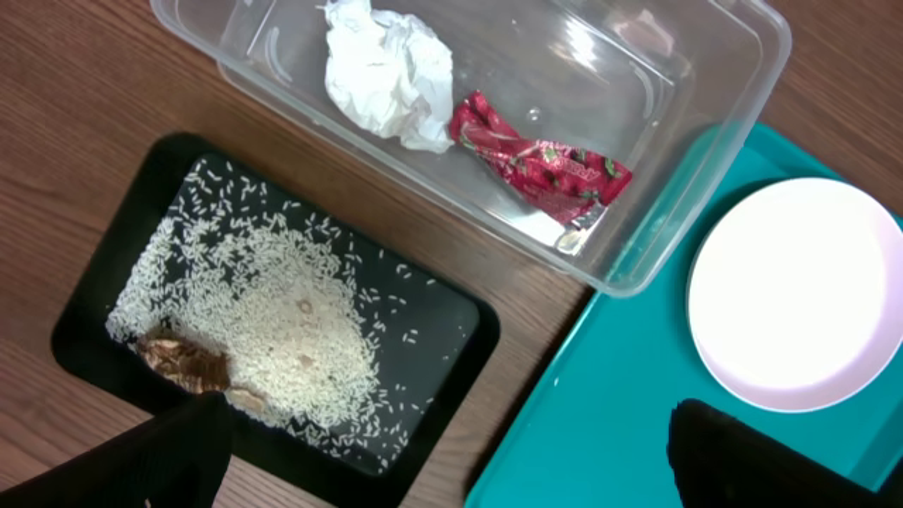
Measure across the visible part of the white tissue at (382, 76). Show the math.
Physical size ≈ 8.3 cm
Endpoints: (326, 76), (450, 76)
Size in the image = 450 − 326 = 124 px
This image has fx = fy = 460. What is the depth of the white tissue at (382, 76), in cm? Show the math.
Depth = focal length × physical size / size in the image = 460 × 8.3 / 124 = 30.8 cm
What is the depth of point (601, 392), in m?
0.375
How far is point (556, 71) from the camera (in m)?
0.348
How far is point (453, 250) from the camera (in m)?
0.360
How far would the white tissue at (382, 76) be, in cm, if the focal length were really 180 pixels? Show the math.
Depth = focal length × physical size / size in the image = 180 × 8.3 / 124 = 12.0 cm
